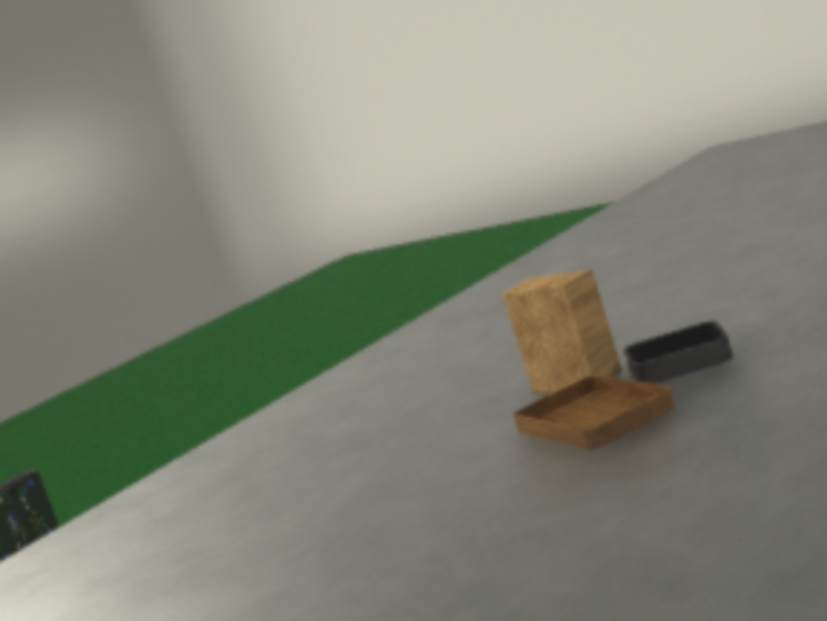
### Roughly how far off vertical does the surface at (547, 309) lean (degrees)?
roughly 0 degrees

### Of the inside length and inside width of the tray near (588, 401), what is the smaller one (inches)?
roughly 2.8 inches

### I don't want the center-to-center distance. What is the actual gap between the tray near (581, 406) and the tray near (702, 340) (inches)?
roughly 0.7 inches

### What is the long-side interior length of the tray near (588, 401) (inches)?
roughly 3.9 inches

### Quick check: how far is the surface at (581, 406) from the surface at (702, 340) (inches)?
roughly 4.8 inches

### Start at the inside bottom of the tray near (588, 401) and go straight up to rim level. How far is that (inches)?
roughly 0.5 inches

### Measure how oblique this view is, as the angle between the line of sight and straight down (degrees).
roughly 79 degrees

